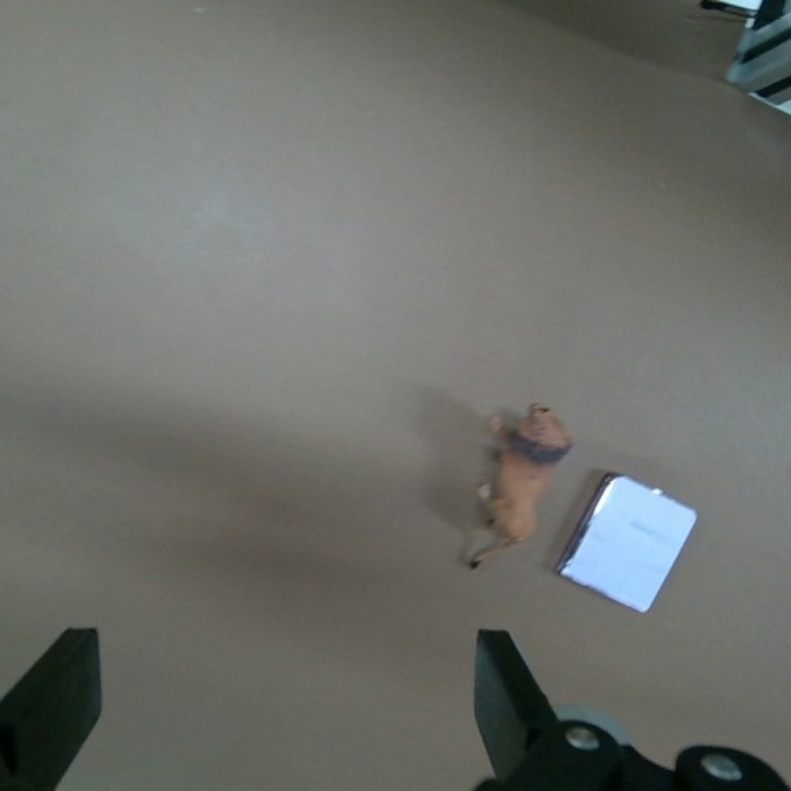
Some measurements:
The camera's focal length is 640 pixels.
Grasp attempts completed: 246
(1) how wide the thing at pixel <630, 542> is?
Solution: 7.8 centimeters
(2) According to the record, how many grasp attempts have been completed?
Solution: A total of 246 grasp attempts have been completed.
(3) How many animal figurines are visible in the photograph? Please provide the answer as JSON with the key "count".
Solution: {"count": 1}
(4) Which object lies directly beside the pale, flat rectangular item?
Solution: A tan toy animal.
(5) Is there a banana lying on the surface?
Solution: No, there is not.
